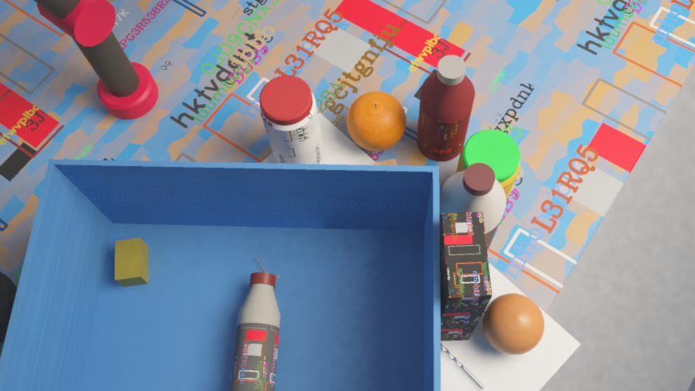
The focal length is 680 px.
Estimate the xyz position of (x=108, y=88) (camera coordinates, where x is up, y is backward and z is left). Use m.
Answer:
(0.138, -0.884, 0.309)

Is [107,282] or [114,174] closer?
[114,174]

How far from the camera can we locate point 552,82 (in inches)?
35.94

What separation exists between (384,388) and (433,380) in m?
0.173

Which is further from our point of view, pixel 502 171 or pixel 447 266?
pixel 502 171

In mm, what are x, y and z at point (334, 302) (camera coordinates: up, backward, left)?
(-126, -802, 15)

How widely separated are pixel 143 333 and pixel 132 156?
239 mm

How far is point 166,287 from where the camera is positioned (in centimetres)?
82.0

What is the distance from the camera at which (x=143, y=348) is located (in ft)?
2.597

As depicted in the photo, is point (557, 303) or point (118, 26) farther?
point (557, 303)

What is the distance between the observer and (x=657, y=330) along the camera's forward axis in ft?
4.676

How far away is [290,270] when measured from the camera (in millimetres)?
821

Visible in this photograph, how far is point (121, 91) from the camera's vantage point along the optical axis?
88.3 centimetres

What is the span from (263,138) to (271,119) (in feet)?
0.482

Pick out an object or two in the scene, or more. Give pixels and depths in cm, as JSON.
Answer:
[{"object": "block", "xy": [131, 262], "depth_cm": 80.3}, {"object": "jar", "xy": [292, 120], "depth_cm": 75.3}, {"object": "box", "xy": [462, 274], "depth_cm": 61.4}]

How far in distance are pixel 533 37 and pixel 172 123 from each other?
50.5 cm

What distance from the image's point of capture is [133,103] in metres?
0.894

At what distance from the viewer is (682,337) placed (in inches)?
55.79
